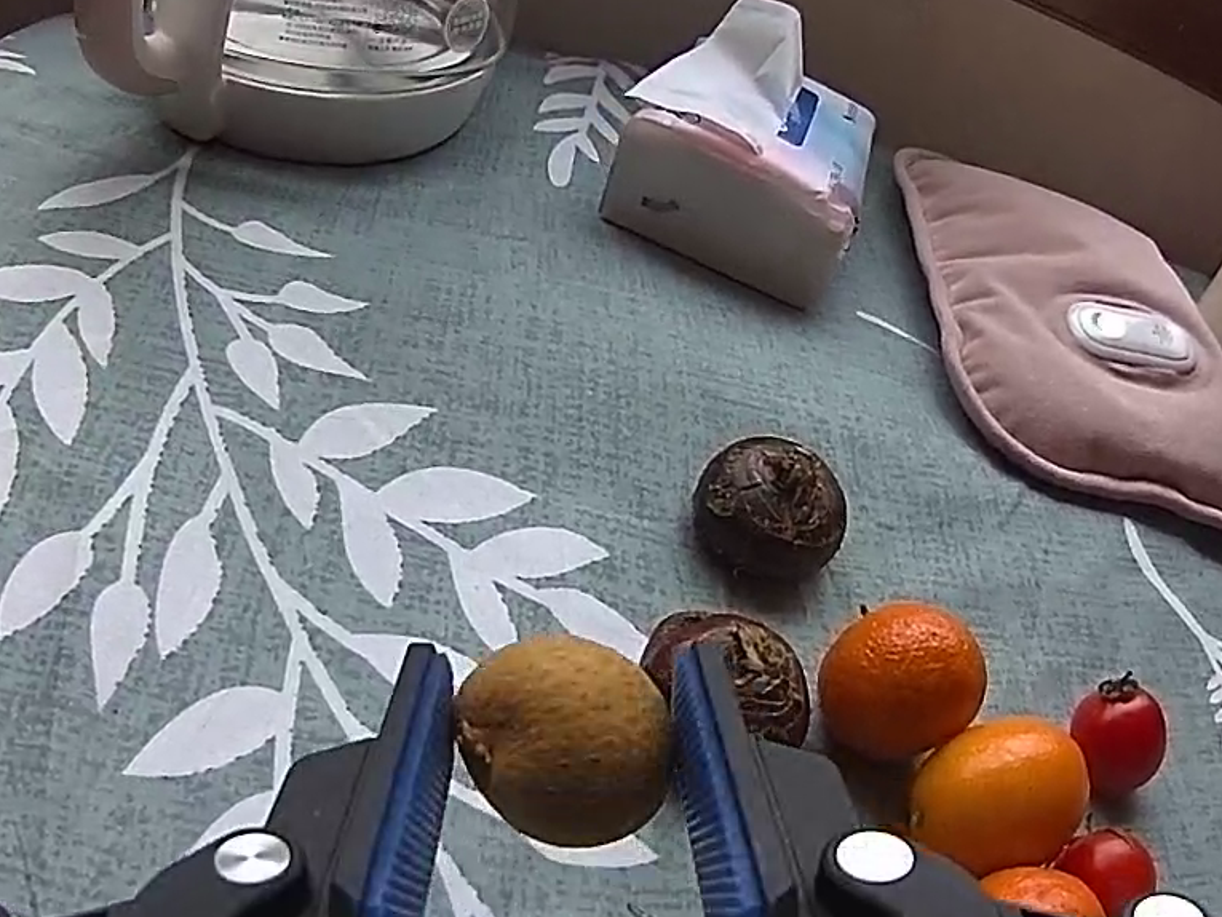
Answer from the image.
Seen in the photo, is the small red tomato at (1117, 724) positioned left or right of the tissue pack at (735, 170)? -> right
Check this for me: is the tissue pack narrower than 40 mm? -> no
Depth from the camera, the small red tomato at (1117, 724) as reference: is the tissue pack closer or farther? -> farther
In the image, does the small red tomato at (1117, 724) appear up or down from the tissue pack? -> down
